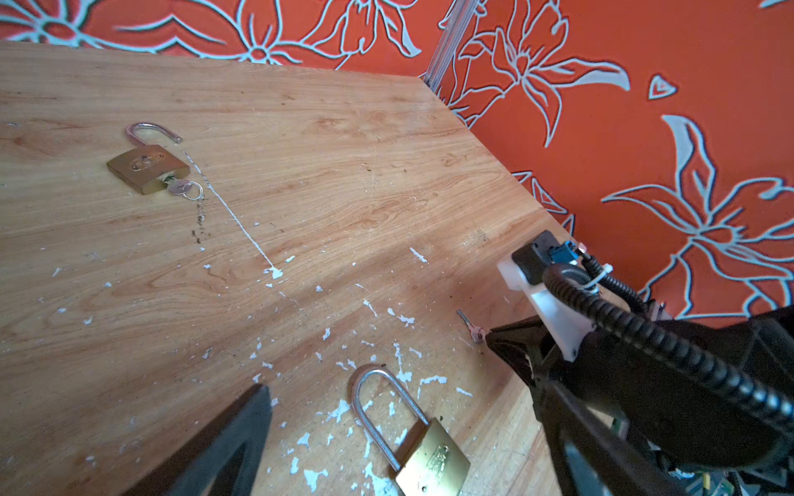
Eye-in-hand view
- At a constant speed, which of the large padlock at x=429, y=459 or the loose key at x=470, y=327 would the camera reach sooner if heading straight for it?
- The large padlock
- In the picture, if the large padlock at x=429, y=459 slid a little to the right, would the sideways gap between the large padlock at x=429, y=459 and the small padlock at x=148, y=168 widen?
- Yes
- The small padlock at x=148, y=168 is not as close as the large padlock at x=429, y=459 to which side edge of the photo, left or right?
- Right
